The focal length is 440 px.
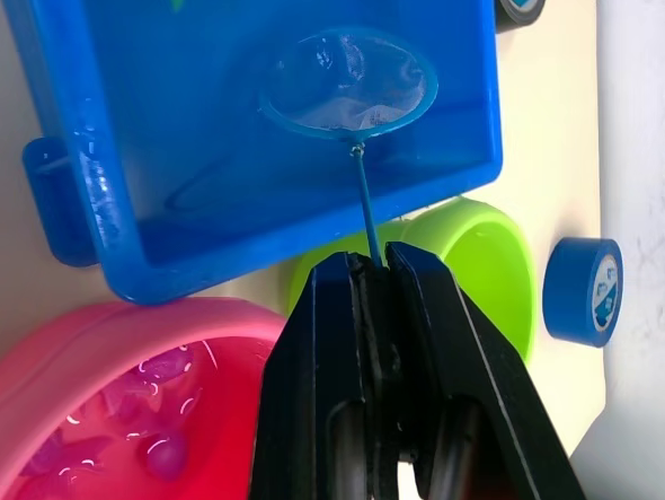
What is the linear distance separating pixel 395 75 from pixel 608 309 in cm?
45.7

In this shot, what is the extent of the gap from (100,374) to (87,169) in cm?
5.0

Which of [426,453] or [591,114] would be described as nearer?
[426,453]

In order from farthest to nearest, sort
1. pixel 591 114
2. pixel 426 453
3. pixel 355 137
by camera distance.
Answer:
pixel 591 114 > pixel 355 137 > pixel 426 453

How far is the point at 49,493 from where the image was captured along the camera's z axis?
0.157 metres

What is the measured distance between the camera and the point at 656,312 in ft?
2.080

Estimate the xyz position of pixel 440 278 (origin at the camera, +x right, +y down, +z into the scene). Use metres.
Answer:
(0.018, 0.005, 0.073)

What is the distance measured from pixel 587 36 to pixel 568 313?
0.346 meters

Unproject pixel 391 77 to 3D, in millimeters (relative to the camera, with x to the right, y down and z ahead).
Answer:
(26, -74, 188)

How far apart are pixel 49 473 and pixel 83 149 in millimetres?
121

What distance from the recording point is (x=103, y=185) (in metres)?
0.111

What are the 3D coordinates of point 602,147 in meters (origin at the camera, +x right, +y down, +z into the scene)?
(0.380, -0.144, 0.609)

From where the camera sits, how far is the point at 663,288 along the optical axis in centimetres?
61.8

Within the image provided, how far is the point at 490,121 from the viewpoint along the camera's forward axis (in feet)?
0.802

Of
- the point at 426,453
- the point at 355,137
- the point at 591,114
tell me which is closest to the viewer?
the point at 426,453

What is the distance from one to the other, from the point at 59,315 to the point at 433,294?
15.6 cm

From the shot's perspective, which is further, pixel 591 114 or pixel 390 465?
pixel 591 114

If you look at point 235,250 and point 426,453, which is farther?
point 235,250

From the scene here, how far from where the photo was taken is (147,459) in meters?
0.179

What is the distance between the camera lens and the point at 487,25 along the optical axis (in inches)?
9.02

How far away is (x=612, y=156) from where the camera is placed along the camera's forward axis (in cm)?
60.6

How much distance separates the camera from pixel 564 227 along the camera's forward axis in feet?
1.742
